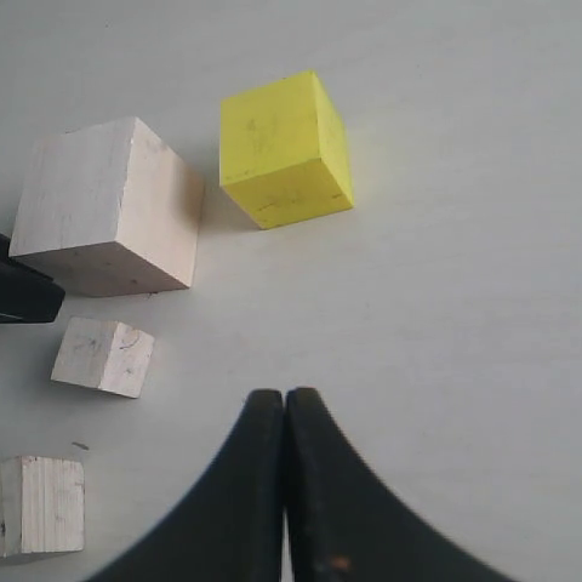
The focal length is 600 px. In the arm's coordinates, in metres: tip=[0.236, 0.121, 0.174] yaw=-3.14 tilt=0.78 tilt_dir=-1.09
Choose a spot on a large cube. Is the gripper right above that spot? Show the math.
Large cube: pixel (110, 203)
Going straight down, the gripper lands at: (438, 457)
Gap right in the picture ≈ -0.158 m
Gap up in the picture ≈ 0.131 m
Picture right, in the arm's axes = (cos(yaw), sin(yaw)) = (cos(-3.14), sin(-3.14)) = (-1.000, -0.002)
Picture up, in the arm's axes = (-sin(yaw), cos(yaw)) = (0.002, -1.000)
Move = gap right · picture right + gap up · picture up = -0.158 · (-1.000, -0.002) + 0.131 · (0.002, -1.000) = (0.158, -0.131) m
Target = tip + move = (0.236, 0.121) + (0.158, -0.131) = (0.394, -0.010) m
Length of the move = √(0.158² + (-0.131)²) = 0.205 m
Lined up (within 0.02 m)? 0.205 ≥ 0.02, so no
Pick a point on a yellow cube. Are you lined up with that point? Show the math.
Yellow cube: pixel (283, 136)
Going straight down, the gripper lands at: (438, 457)
Gap right in the picture ≈ -0.065 m
Gap up in the picture ≈ 0.165 m
Picture right, in the arm's axes = (cos(yaw), sin(yaw)) = (cos(-3.14), sin(-3.14)) = (-1.000, -0.002)
Picture up, in the arm's axes = (-sin(yaw), cos(yaw)) = (0.002, -1.000)
Move = gap right · picture right + gap up · picture up = -0.065 · (-1.000, -0.002) + 0.165 · (0.002, -1.000) = (0.065, -0.165) m
Target = tip + move = (0.236, 0.121) + (0.065, -0.165) = (0.301, -0.044) m
Length of the move = √(0.065² + (-0.165)²) = 0.177 m
Lined up (within 0.02 m)? 0.177 ≥ 0.02, so no
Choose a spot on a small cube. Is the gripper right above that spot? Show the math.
Small cube: pixel (18, 506)
Going straight down, the gripper lands at: (438, 457)
Gap right in the picture ≈ -0.214 m
Gap up in the picture ≈ -0.028 m
Picture right, in the arm's axes = (cos(yaw), sin(yaw)) = (cos(-3.14), sin(-3.14)) = (-1.000, -0.002)
Picture up, in the arm's axes = (-sin(yaw), cos(yaw)) = (0.002, -1.000)
Move = gap right · picture right + gap up · picture up = -0.214 · (-1.000, -0.002) + (-0.028) · (0.002, -1.000) = (0.214, 0.028) m
Target = tip + move = (0.236, 0.121) + (0.214, 0.028) = (0.450, 0.149) m
Length of the move = √(0.214² + 0.028²) = 0.216 m
Lined up (within 0.02 m)? 0.216 ≥ 0.02, so no
